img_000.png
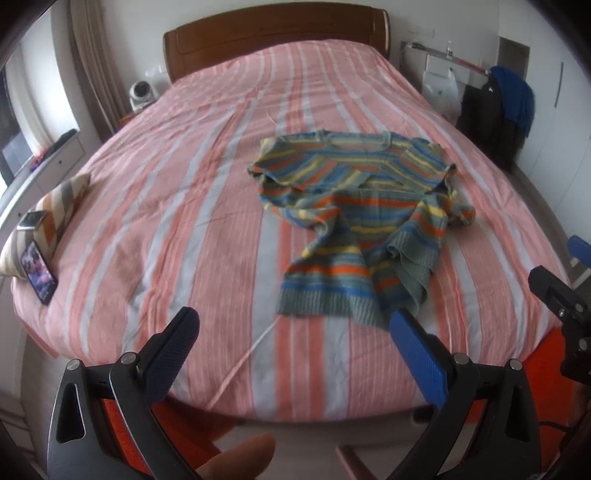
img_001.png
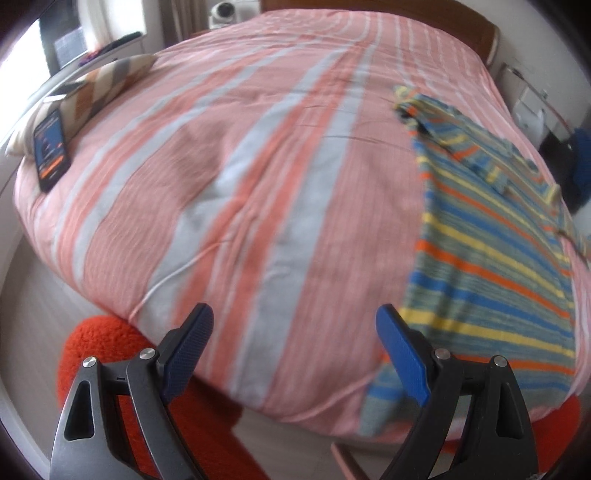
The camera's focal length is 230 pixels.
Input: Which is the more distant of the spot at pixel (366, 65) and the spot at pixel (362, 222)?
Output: The more distant is the spot at pixel (366, 65).
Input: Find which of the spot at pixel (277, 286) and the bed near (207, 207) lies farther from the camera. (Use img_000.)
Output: The bed near (207, 207), it's more distant.
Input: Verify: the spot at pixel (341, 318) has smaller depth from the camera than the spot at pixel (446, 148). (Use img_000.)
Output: yes
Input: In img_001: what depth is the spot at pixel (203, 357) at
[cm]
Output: 12.2 cm.
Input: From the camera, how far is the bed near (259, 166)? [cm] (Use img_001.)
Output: It's 18.5 cm away.
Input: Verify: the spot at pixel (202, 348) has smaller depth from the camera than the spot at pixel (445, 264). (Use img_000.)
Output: yes
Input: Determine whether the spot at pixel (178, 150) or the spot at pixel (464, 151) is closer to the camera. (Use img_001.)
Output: It's the spot at pixel (178, 150).
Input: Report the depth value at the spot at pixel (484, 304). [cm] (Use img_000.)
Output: It's about 21.7 cm away.
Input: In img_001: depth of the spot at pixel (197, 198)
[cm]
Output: It's 16.5 cm away.
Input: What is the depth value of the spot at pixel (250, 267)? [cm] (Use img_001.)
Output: 14.3 cm.
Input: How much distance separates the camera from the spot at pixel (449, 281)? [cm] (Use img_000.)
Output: 24.0 cm or so.
